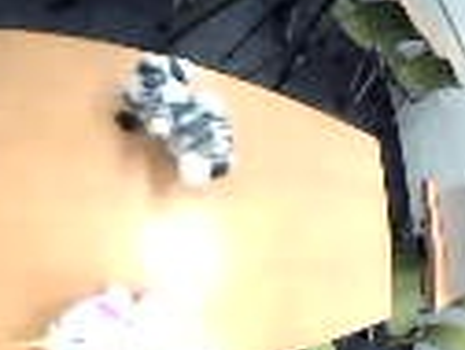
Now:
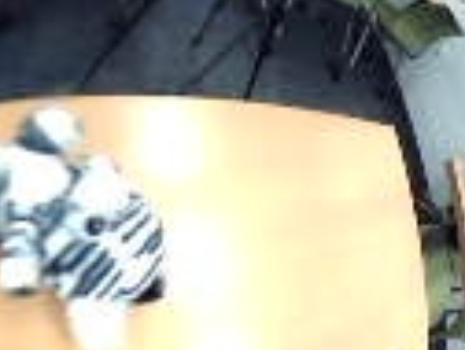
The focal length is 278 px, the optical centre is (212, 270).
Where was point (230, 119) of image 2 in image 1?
[266, 102]
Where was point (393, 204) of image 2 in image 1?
[371, 190]
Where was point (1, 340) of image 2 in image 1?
[116, 178]
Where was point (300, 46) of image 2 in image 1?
[315, 77]
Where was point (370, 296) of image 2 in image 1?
[345, 242]
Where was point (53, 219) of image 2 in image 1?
[183, 108]
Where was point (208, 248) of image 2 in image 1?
[245, 168]
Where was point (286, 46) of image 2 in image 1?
[303, 74]
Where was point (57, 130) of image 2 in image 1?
[188, 73]
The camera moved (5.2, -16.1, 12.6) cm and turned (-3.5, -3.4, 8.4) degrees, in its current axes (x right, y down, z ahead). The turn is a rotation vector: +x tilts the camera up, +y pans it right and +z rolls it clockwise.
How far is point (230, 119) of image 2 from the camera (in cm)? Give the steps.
In image 1: (266, 102)
Lens distortion: too large to triangulate
Depth by eye ≈ 26.6 cm
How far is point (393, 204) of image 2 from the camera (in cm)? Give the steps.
In image 1: (371, 190)
Lens distortion: too large to triangulate
Depth by eye ≈ 40.0 cm
